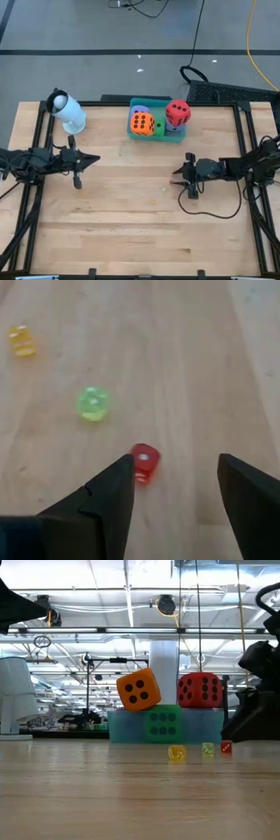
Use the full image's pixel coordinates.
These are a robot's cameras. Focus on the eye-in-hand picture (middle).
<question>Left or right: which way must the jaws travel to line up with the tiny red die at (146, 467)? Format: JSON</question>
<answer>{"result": "left"}</answer>
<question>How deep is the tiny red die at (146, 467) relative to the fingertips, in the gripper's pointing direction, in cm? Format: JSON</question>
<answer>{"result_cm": 0.6}</answer>
